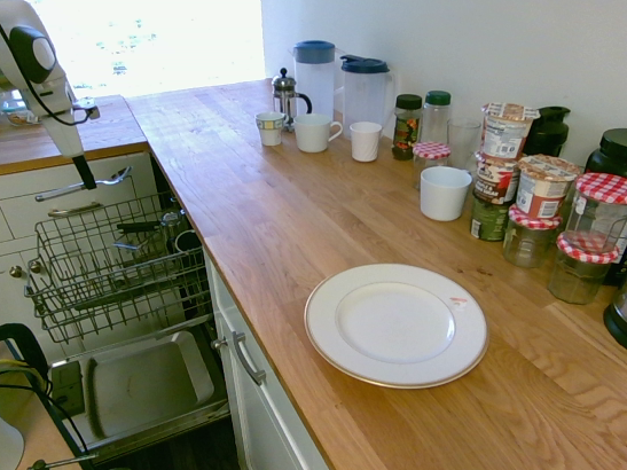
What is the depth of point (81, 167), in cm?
89.7
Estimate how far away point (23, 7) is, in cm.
73.0
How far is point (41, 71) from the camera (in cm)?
70.9
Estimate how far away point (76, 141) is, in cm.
79.8
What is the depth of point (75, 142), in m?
0.80
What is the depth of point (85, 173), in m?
0.91
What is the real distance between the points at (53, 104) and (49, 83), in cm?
5.2
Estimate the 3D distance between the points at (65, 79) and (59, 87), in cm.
2.5
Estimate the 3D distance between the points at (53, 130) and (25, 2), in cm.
21.0
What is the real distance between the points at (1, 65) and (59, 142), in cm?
14.6
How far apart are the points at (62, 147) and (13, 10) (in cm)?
22.2
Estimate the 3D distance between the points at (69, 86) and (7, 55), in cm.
15.1
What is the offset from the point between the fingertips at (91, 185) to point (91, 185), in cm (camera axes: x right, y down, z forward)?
0.5, 0.1, -0.9
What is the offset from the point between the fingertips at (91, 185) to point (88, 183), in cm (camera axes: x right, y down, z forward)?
0.2, -0.1, -1.3
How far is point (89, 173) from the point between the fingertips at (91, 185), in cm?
3.4
